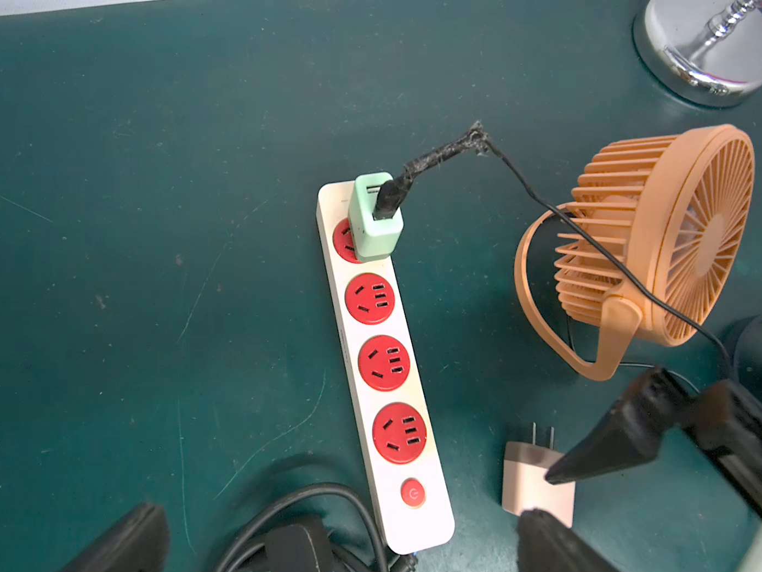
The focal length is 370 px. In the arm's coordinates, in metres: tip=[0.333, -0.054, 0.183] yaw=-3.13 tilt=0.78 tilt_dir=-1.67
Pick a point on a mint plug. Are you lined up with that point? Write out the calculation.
Mint plug: at (374, 220)
Spot straight below the gripper: (318, 474)
Gap right in the picture ≈ 0.030 m
Gap up in the picture ≈ 0.144 m
Picture right, in the arm's axes = (cos(yaw), sin(yaw)) = (cos(-3.13), sin(-3.13)) = (-1.000, -0.012)
Picture up, in the arm's axes = (-sin(yaw), cos(yaw)) = (0.012, -1.000)
Move = gap right × picture right + gap up × picture up = 0.030 × (-1.000, -0.012) + 0.144 × (0.012, -1.000) = (-0.028, -0.144) m
Goal = tip + move = (0.333, -0.054) + (-0.028, -0.144) = (0.305, -0.198) m
Length of the move = √((-0.028)² + (-0.144)²) = 0.147 m
Lined up (within 0.02 m)? 0.147 ≥ 0.02, so no
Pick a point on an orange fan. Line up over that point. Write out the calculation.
Orange fan: at (648, 240)
Spot straight below the gripper: (318, 474)
Gap right in the picture ≈ 0.179 m
Gap up in the picture ≈ 0.121 m
Picture right, in the arm's axes = (cos(yaw), sin(yaw)) = (cos(-3.13), sin(-3.13)) = (-1.000, -0.012)
Picture up, in the arm's axes = (-sin(yaw), cos(yaw)) = (0.012, -1.000)
Move = gap right × picture right + gap up × picture up = 0.179 × (-1.000, -0.012) + 0.121 × (0.012, -1.000) = (-0.178, -0.123) m
Goal = tip + move = (0.333, -0.054) + (-0.178, -0.123) = (0.155, -0.177) m
Length of the move = √((-0.178)² + (-0.123)²) = 0.216 m
Lined up before moving (within 0.02 m)? 0.216 ≥ 0.02, so no
